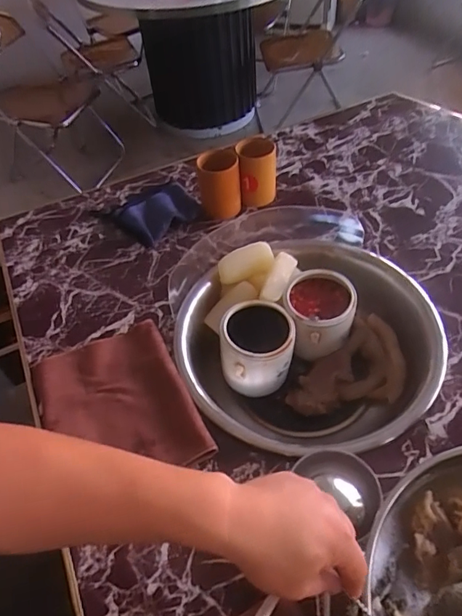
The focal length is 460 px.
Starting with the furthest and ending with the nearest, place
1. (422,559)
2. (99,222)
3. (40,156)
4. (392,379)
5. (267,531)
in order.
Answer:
1. (40,156)
2. (99,222)
3. (392,379)
4. (422,559)
5. (267,531)

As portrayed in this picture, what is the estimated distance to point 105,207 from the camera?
1.04 meters

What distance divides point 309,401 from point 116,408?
335 mm

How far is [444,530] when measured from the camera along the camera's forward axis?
0.51 metres

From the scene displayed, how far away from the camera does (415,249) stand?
893mm

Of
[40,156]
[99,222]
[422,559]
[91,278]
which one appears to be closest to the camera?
[422,559]

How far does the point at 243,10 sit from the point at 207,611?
2.23 metres

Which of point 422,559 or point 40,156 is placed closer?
point 422,559

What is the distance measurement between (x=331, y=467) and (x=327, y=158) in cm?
75.4

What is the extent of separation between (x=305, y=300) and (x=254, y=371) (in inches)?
6.14

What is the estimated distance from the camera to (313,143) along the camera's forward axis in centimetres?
113.3

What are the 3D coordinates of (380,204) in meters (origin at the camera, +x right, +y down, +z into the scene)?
(0.316, -0.218, 0.973)

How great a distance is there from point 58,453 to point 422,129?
1.13 m

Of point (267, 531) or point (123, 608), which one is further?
point (123, 608)

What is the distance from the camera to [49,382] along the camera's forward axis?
77.0 cm

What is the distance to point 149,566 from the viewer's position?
0.57m

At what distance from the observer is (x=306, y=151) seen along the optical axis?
1.12 meters

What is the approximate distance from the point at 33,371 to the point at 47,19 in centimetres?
234.3

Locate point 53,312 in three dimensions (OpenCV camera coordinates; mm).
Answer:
(-324, 7, 840)

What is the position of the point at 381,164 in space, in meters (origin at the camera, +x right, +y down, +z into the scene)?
(0.347, -0.332, 1.064)

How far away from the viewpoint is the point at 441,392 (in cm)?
69.1

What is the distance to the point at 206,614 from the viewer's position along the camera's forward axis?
21.20 inches

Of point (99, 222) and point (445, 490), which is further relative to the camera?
point (99, 222)
